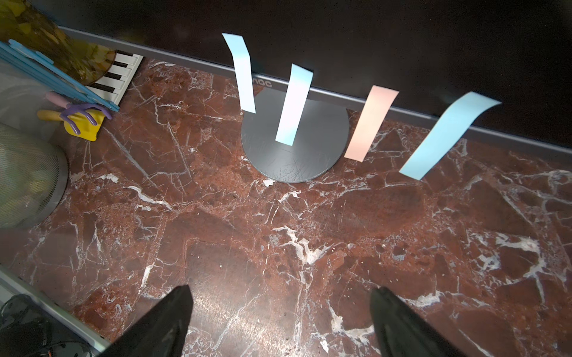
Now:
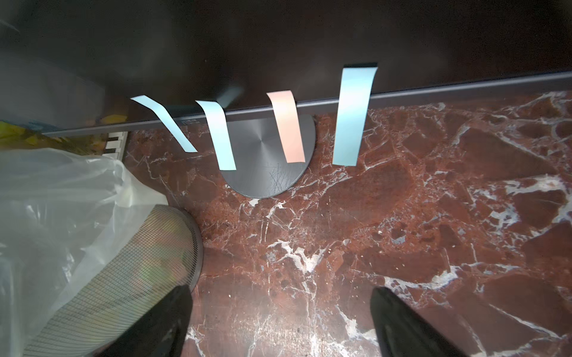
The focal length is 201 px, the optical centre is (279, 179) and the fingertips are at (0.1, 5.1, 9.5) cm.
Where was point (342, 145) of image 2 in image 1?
[417, 161]
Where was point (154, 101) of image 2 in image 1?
[245, 46]
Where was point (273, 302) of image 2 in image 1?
[266, 283]
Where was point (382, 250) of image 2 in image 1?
[382, 262]
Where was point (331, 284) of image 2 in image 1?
[327, 280]
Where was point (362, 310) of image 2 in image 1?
[350, 310]
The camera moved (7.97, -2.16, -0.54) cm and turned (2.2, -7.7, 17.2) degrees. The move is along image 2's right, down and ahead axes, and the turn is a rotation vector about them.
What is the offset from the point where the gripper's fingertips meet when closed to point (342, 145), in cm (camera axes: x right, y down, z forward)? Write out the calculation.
Match in image 1: (417, 161)
Lens distortion: small
With the camera's turn undone = (417, 161) rotated by (-2.2, 7.7, -17.2) degrees = (447, 119)
Disparity in x = 447 - 342 = 105 px
Pixels from centre = 447 - 279 = 168 px
Depth = (focal length * move right - pixels from centre * move ahead) / disparity = (201 * 7.97 - 168 * (-0.54)) / 105 = (1601.97 - (-90.72)) / 105 = 1692.69 / 105 = 16.1 cm
Right of the camera: about 5.1 cm
Down from the camera: about -2.5 cm
Offset = (right, down, depth) - fingertips = (5.1, -2.5, 16.1) - (0.1, 5.1, 9.5) = (5.0, -7.6, 6.6) cm
Between the fingers? no
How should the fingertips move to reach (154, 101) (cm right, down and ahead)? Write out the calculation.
Match in image 1: (245, 46)
Lens distortion: small
With the camera's turn undone = (245, 46) rotated by (-2.2, 7.7, -17.2) degrees = (238, 71)
Disparity in x = 238 - 154 = 84 px
Pixels from centre = 238 - 279 = -41 px
Depth = (focal length * move right - pixels from centre * move ahead) / disparity = (201 * 7.97 - (-41) * (-0.54)) / 84 = (1601.97 - 22.14) / 84 = 1579.83 / 84 = 18.8 cm
Right of the camera: about -11.7 cm
Down from the camera: about -6.9 cm
Offset = (right, down, depth) - fingertips = (-11.7, -6.9, 18.8) - (0.1, 5.1, 9.5) = (-11.8, -12.0, 9.3) cm
Between the fingers? no
